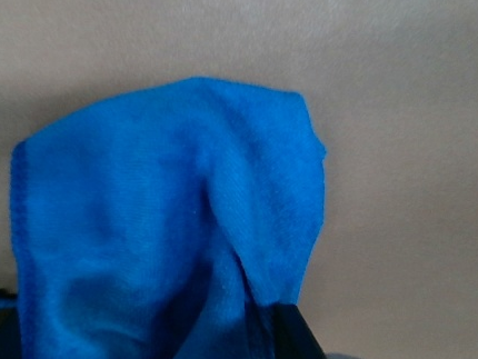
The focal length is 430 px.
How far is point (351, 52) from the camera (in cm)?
15.4
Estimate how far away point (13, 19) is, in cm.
15.0
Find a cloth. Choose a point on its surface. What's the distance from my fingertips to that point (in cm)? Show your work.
Where the fingertips would meet: at (147, 314), depth ≈ 16.4 cm
Cloth: at (173, 210), depth ≈ 14.0 cm
Forward = object depth − fingertip depth = 14.0 − 16.4 = -2.4 cm
Right of the fingertips ≈ 1.0 cm
Down from the fingertips ≈ -4.2 cm
Total distance = √(forward² + right² + down²) = √((-2.4)² + 1.0² + (-4.2)²) = 4.9 cm
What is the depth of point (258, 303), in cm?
13.9
